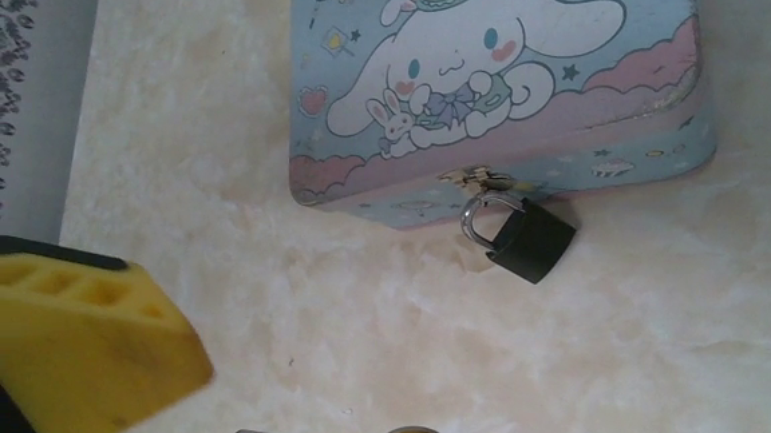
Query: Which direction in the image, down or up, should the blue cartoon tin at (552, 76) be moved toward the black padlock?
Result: down
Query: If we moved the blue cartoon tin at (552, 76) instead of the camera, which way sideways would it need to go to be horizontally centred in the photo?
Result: left
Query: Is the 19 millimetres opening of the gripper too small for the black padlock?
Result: yes
